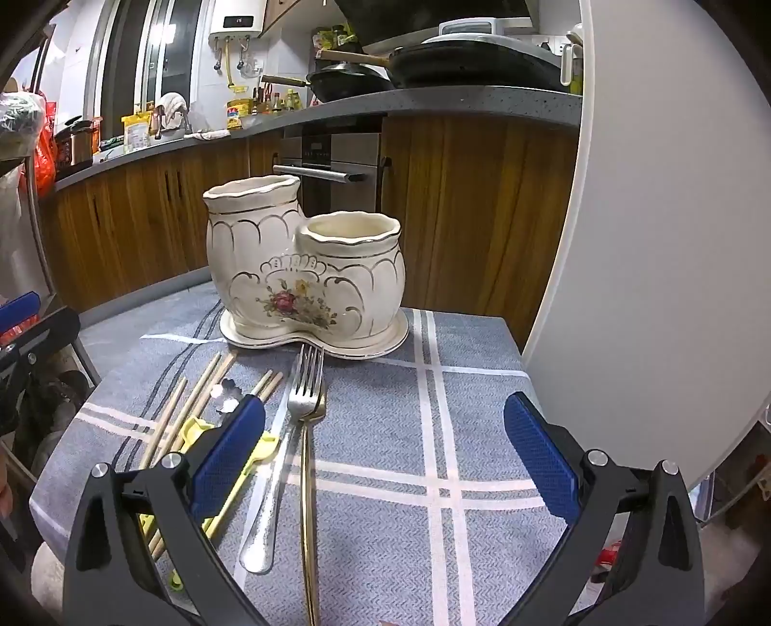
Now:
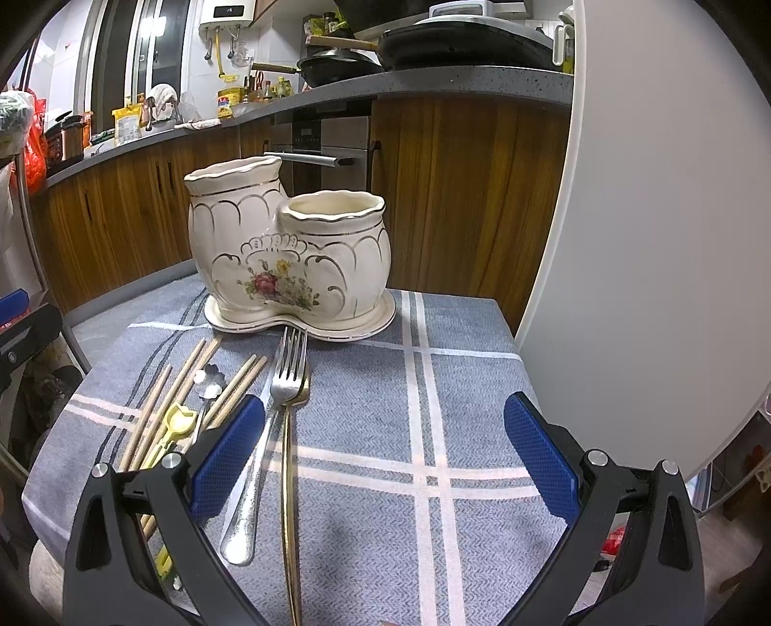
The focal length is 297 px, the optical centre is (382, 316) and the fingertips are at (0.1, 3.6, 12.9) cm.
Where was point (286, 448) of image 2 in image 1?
[304, 462]
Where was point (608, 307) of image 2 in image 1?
[613, 323]
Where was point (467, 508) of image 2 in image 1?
[478, 518]
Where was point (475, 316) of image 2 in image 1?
[485, 334]
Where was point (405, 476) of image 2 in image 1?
[418, 488]
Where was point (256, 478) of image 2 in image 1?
[274, 490]
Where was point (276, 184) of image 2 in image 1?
[295, 205]
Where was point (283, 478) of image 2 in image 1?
[302, 491]
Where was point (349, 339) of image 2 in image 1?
[364, 357]
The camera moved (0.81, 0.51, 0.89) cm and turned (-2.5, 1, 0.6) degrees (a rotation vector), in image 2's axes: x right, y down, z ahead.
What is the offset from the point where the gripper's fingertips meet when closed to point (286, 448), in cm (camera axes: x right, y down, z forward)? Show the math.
Match in image 1: (304, 462)
Lens distortion: too large to triangulate
Depth by eye ≈ 17.3 cm
Right of the camera ≈ -6.3 cm
Down from the camera ≈ 8.7 cm
Offset = (right, down, depth) − fingertips = (-6.3, 8.7, 17.3) − (0.1, 3.6, 12.9) = (-6.4, 5.1, 4.4) cm
Between the fingers? no
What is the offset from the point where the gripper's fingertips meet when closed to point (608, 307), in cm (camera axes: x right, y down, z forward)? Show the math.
Match in image 1: (613, 323)
Lens distortion: too large to triangulate
Depth by eye ≈ 20.9 cm
Right of the camera ≈ 20.2 cm
Down from the camera ≈ -0.7 cm
Offset = (right, down, depth) − fingertips = (20.2, -0.7, 20.9) − (0.1, 3.6, 12.9) = (20.1, -4.3, 8.0) cm
Between the fingers? no
